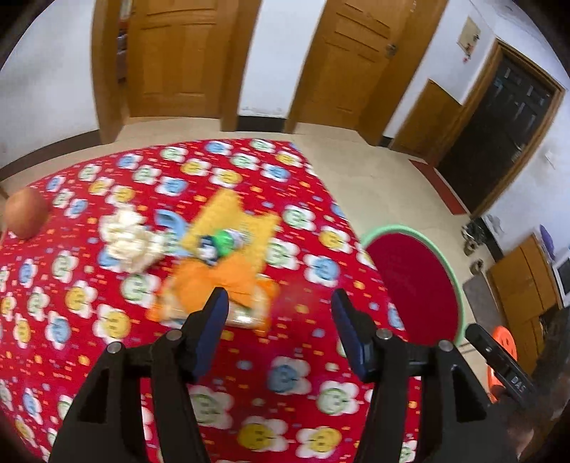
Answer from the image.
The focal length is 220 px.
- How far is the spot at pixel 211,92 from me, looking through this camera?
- 124.1 centimetres
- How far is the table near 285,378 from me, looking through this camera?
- 15.5 centimetres
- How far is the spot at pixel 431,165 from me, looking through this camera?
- 211.6 centimetres
